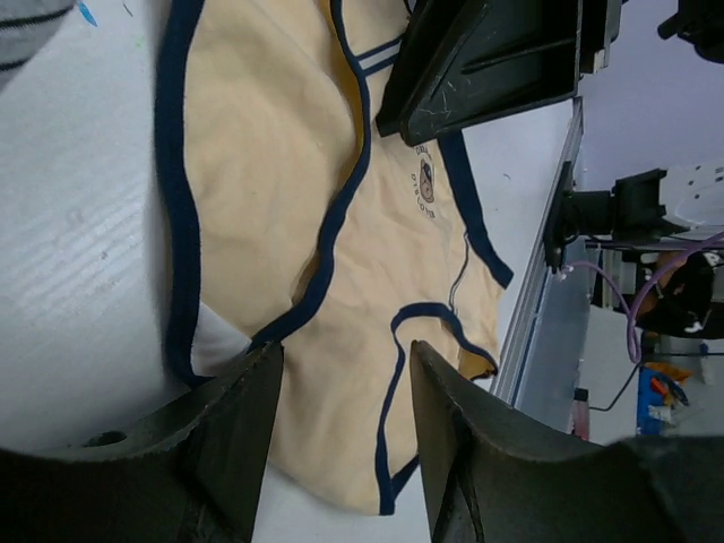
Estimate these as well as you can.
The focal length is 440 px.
Is the surface at (152, 402) located more distant from the camera compared to the cloth at (294, 204)?
Answer:
no
Give the 3D distance separating the surface at (295, 291) and the cloth at (294, 204).
Answer:
1.2 inches
Estimate the extra distance from the camera to the surface at (460, 339) compared with the surface at (295, 291).
Answer:
5.3 inches
depth of the surface at (74, 261)
Answer:
3.8 inches
Which is nearest the camera out of the surface at (96, 325) and the surface at (437, 179)?
Answer:
the surface at (96, 325)
Along the viewing direction, how far away is the surface at (68, 358)?
Answer:
3.8 inches
Please compute the straight-line distance between the surface at (460, 339) and the surface at (74, 261).
Answer:
9.4 inches
